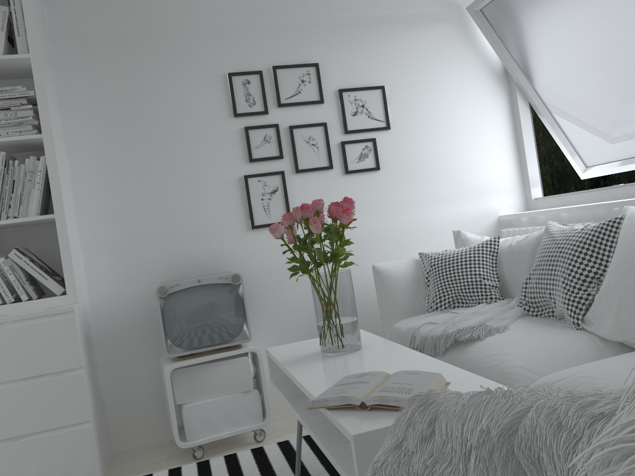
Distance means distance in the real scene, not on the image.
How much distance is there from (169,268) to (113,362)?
1.86 feet

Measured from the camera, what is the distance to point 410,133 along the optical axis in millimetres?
3366

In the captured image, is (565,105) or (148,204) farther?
(565,105)

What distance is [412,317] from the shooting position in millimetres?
2965

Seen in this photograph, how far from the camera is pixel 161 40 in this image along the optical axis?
301 centimetres

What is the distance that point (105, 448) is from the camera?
2.70m

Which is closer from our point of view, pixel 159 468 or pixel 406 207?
pixel 159 468

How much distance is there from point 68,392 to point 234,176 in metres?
1.37

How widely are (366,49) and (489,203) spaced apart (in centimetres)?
123

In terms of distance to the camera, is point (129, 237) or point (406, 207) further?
point (406, 207)

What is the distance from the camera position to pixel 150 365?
294 cm

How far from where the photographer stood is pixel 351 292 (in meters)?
2.10

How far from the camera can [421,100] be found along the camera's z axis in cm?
339

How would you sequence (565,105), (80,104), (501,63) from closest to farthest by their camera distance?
(80,104) < (565,105) < (501,63)

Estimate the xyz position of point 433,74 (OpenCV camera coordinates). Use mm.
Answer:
(719, -1015, 3418)

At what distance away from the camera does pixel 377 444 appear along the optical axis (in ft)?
4.16

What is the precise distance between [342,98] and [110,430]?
7.34ft

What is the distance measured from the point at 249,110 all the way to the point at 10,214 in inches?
52.4

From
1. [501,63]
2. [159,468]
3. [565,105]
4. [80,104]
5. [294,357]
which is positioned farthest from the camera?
[501,63]

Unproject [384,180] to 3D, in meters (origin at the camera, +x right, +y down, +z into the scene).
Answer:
(0.41, -0.35, 3.31)

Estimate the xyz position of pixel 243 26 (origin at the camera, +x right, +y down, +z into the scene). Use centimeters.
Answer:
(-42, -120, 312)

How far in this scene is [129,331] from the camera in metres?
2.92

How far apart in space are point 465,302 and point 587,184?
6989 mm
